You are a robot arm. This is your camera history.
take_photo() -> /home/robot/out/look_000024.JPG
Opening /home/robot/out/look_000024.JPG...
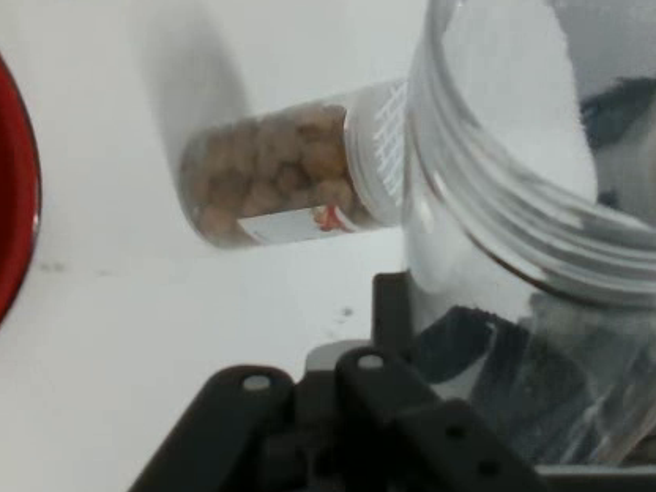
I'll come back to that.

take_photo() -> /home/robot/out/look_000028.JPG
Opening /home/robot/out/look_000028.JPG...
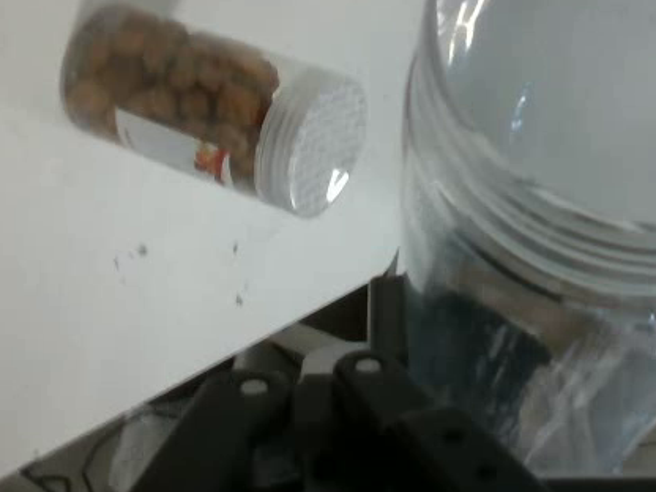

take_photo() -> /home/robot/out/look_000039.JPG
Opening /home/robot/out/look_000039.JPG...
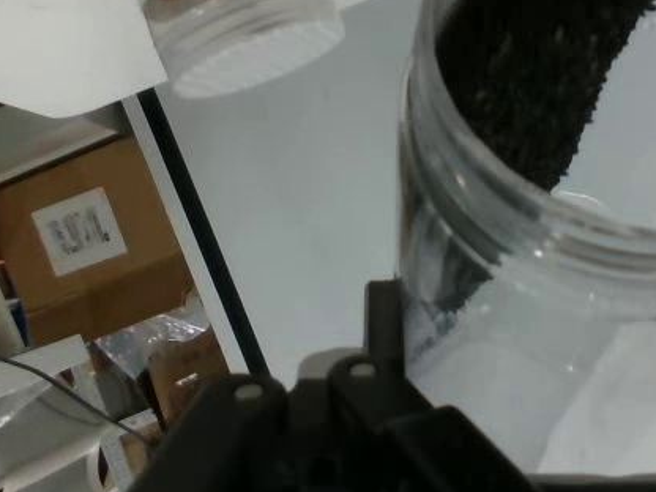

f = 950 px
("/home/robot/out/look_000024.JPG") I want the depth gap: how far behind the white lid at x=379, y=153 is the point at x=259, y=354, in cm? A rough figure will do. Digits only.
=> 11
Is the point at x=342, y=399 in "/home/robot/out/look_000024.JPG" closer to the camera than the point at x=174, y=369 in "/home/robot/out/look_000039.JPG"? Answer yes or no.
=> Yes.
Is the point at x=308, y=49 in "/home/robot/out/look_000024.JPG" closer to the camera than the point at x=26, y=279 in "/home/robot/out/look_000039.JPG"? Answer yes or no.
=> Yes.
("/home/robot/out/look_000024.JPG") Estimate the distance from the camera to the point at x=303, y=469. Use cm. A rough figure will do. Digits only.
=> 14
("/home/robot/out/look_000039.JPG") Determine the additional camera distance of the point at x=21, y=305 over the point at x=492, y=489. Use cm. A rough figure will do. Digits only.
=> 127
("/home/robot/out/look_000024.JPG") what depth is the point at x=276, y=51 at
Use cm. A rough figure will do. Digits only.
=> 53
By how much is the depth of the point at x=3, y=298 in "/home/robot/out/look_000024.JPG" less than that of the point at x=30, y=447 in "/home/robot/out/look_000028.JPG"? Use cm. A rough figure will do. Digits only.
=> 19
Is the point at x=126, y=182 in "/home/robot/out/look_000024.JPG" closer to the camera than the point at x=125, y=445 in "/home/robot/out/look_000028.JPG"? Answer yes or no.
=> Yes.
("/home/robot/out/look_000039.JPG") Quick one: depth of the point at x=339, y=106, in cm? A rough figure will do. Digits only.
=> 108
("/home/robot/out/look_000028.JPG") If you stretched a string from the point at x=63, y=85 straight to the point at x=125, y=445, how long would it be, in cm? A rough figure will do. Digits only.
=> 131
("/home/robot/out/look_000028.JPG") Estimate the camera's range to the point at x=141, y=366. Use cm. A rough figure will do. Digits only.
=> 58
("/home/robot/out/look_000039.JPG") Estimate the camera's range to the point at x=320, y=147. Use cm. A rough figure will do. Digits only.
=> 109
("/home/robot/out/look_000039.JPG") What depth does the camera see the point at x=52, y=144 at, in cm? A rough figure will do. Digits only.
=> 127
